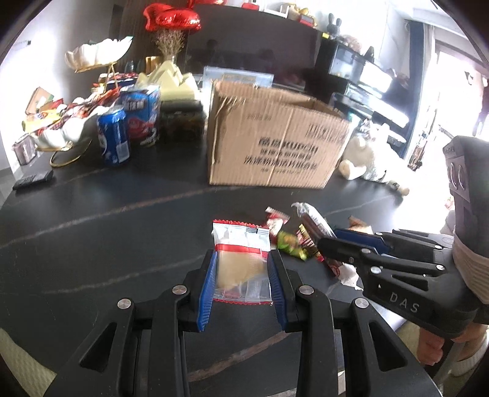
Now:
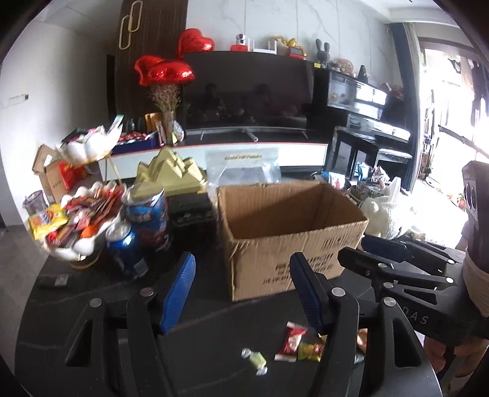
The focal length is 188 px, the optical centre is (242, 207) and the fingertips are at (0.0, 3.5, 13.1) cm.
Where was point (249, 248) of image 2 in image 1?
[236, 105]
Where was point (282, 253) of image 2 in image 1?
[267, 123]
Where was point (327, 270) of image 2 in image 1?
[311, 170]
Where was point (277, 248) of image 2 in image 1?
[262, 112]
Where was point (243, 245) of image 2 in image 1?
[230, 100]
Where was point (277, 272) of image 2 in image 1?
[260, 149]
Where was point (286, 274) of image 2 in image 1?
[269, 157]
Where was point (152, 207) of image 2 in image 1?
[147, 95]
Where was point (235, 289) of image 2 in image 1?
[215, 165]
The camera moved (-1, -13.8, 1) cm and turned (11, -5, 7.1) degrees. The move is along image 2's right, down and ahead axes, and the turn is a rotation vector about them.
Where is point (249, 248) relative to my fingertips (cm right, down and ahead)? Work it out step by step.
In image 1: (236, 105)
Lens distortion: too large to triangulate
Estimated depth ≈ 22.5 cm
Right of the camera = (x - centre x) · depth / focal length = (249 - 242) · 22.5 / 188 = 0.8 cm
Down from the camera = (y - centre y) · depth / focal length = (248 - 207) · 22.5 / 188 = 4.9 cm
Offset = (right, down, depth) - fingertips = (0.8, 4.9, 22.5) - (0.0, 3.5, 13.1) = (0.8, 1.4, 9.4) cm
Would closing now pinch that exact spot? no
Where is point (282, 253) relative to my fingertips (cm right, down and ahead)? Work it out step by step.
In image 1: (267, 123)
Lens distortion: too large to triangulate
Estimated depth ≈ 24.4 cm
Right of the camera ≈ 5.5 cm
Down from the camera ≈ 6.2 cm
Offset = (right, down, depth) - fingertips = (5.5, 6.2, 24.4) - (0.0, 3.5, 13.1) = (5.5, 2.7, 11.3) cm
Would closing now pinch that exact spot? no
